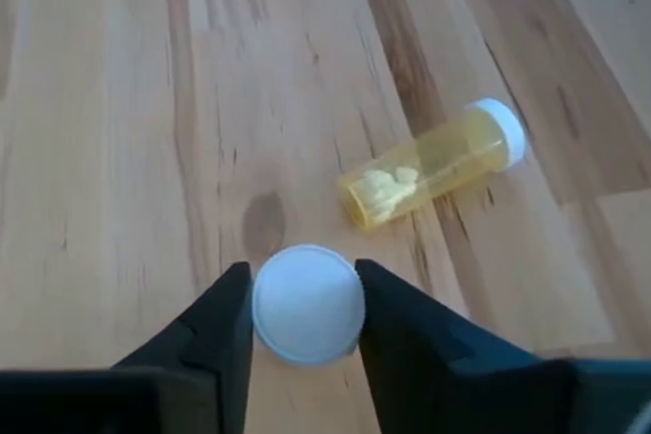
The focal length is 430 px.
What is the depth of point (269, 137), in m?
0.18
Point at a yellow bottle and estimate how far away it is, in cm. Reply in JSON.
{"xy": [432, 172], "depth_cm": 16.5}
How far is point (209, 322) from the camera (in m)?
0.07
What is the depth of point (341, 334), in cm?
8.9
